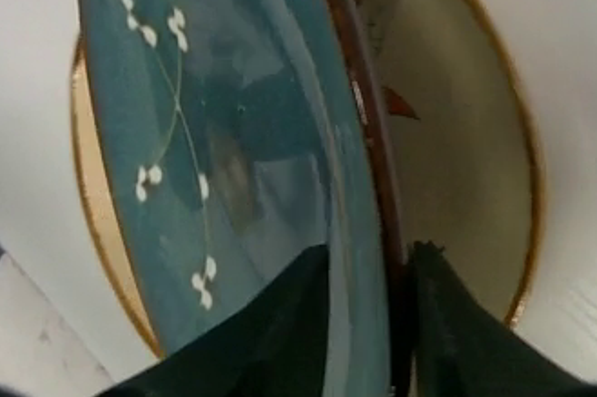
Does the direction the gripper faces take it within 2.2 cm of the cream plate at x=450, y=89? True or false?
false

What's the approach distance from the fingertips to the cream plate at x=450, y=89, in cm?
roughly 7.6 cm

